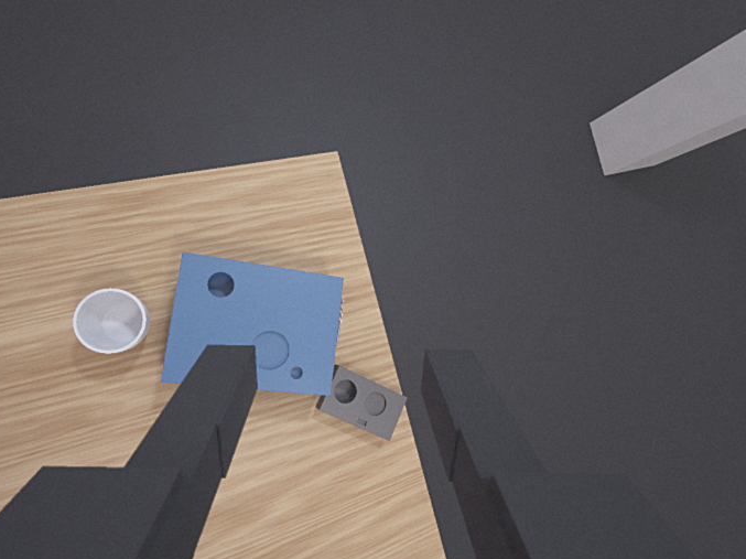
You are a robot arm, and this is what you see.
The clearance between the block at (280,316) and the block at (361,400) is 0.6 cm.
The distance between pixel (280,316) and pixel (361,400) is 15.1 cm.
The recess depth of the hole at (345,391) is 2.2 cm.
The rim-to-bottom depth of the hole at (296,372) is 0.9 cm.
